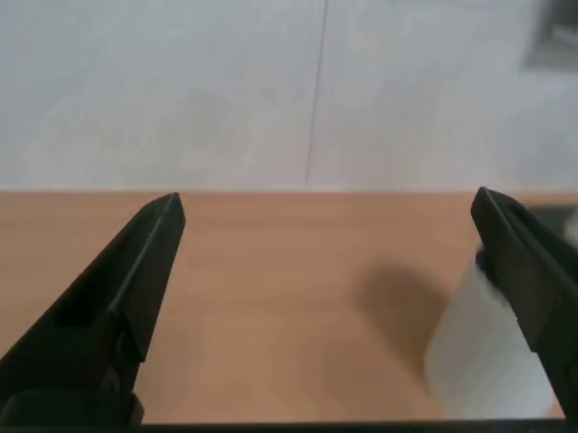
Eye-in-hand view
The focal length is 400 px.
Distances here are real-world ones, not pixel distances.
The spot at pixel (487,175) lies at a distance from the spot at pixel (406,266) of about 419 millimeters.
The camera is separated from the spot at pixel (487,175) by 944 millimeters.
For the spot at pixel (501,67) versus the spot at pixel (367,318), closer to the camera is the spot at pixel (367,318).
